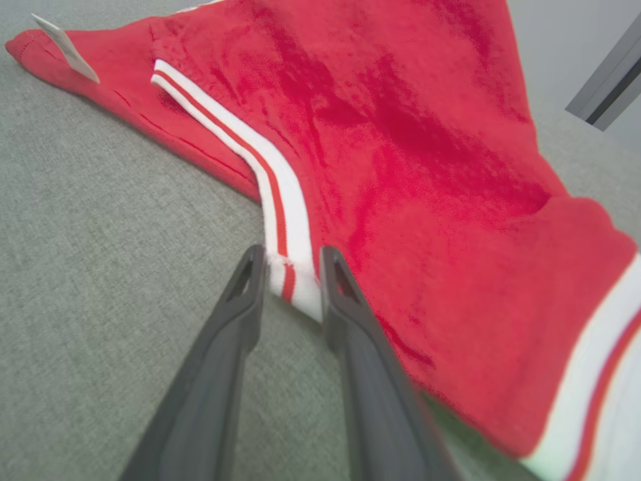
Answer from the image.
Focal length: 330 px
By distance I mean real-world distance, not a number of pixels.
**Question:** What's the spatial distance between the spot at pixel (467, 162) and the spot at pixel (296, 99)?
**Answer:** 9 centimetres

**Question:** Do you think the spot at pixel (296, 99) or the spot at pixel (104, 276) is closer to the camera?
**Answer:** The spot at pixel (104, 276)

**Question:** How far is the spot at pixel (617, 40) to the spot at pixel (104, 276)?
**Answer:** 66 centimetres

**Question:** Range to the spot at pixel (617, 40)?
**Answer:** 45 centimetres

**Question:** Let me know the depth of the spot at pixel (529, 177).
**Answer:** 15 centimetres

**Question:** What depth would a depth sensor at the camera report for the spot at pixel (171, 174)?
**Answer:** 15 centimetres

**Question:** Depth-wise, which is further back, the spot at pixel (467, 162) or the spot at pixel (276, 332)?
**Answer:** The spot at pixel (467, 162)

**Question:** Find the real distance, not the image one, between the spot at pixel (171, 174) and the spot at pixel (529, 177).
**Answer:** 16 centimetres

